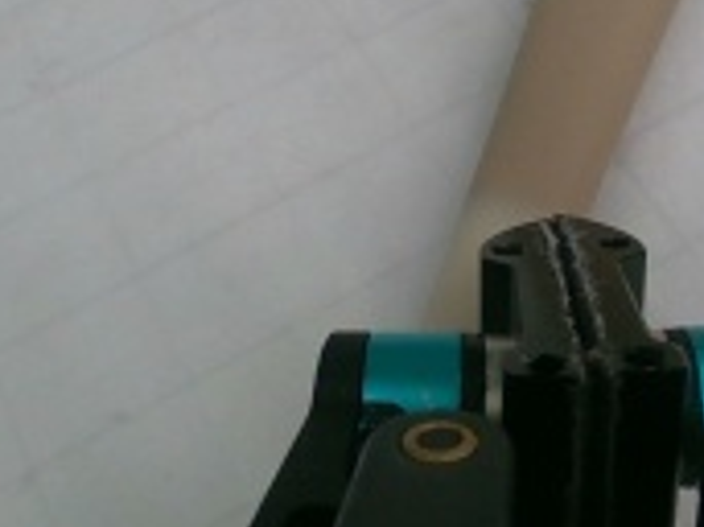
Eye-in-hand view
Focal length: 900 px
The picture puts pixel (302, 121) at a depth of 0.144 metres.
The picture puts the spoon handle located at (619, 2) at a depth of 0.120 metres.
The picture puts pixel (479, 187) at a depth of 0.118 metres.
